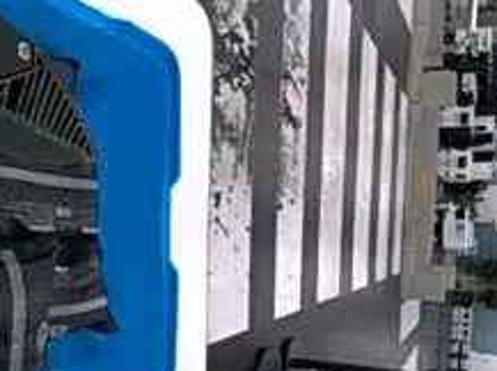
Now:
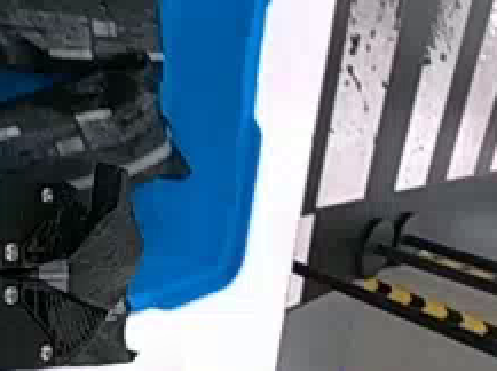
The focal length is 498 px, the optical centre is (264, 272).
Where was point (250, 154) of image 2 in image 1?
[171, 289]
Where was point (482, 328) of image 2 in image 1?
out of view
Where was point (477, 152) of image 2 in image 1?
[338, 275]
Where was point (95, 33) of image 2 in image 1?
[57, 214]
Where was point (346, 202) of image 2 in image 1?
[234, 335]
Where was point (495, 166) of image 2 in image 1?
[356, 284]
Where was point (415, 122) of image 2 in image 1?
[280, 257]
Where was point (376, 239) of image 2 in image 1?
[266, 367]
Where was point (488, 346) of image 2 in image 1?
out of view
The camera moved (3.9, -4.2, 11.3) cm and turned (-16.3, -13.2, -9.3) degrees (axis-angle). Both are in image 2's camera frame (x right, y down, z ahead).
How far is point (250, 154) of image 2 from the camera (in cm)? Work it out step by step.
Same point in image 1: (171, 289)
Lens distortion: small
Without the rotation = (171, 289) rotated by (16.3, 13.2, 9.3) degrees = (296, 139)
Parallax in x = 296 - 250 = 46 px
Pixels from centre = 296 - 264 = 32 px
Depth = (focal length * move right - pixels from centre * move ahead) / parallax = (498 * 3.9 - 32 * 11.3) / 46 = (1942.2 - 361.6) / 46 = 1580.6 / 46 = 34.4 cm
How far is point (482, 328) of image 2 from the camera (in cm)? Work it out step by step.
Same point in image 1: out of view, so can't triangulate
Estimated depth: about 230.7 cm
